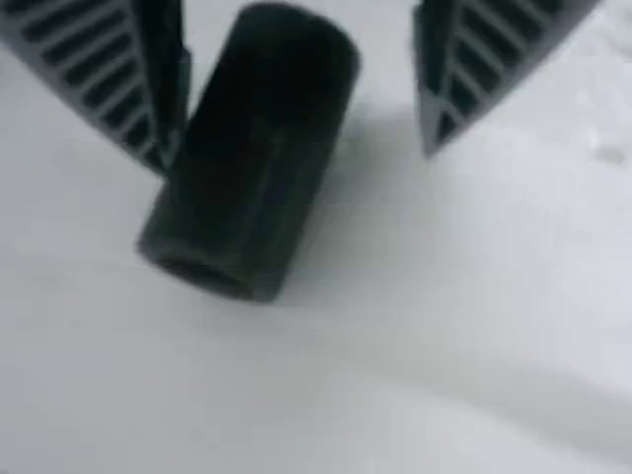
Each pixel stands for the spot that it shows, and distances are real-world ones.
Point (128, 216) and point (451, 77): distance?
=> 9.3 centimeters.
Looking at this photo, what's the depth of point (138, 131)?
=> 9.8 centimeters.
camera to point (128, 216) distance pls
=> 12.7 centimeters.
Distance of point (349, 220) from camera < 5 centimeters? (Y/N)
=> N.
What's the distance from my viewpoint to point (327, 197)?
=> 12.3 centimeters.
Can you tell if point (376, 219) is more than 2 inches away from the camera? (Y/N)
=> Y.
